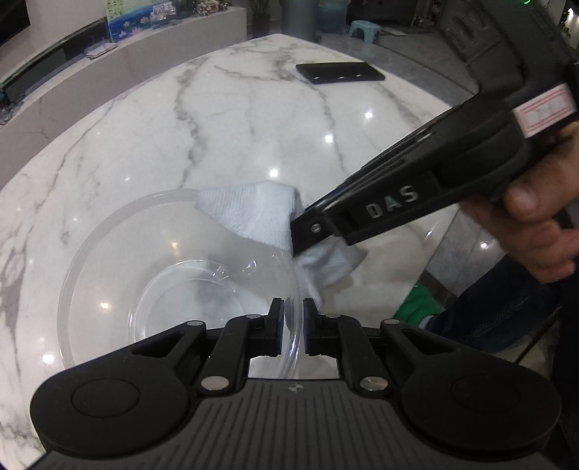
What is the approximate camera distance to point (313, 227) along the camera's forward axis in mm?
148

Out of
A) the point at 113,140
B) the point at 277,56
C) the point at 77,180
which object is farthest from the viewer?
the point at 277,56

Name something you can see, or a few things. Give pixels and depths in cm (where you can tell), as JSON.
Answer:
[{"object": "black phone", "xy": [338, 72], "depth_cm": 42.1}, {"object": "clear glass bowl", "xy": [119, 275]}, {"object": "white marble table", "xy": [235, 119], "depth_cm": 33.9}, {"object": "white paper towel", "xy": [253, 213], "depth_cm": 16.0}]

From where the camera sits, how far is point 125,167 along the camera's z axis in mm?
287

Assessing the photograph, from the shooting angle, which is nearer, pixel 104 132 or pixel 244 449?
pixel 244 449

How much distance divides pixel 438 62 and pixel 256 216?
8.157ft

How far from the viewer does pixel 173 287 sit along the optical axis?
0.19 metres

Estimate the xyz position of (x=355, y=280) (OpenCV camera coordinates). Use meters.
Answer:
(0.053, 0.034, 0.232)

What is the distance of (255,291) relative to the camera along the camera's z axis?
7.51 inches

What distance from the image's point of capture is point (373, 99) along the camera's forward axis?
39.5cm

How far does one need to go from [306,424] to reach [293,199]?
0.14 m

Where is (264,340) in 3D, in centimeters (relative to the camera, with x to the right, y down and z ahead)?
(-1.2, 3.8, 9.9)

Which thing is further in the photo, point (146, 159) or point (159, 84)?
point (159, 84)

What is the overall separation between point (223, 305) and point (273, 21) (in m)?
2.00

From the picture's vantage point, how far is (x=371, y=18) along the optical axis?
1845mm

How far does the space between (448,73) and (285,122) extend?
2085mm

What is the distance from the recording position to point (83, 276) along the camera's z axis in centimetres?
15.0

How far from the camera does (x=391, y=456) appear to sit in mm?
35
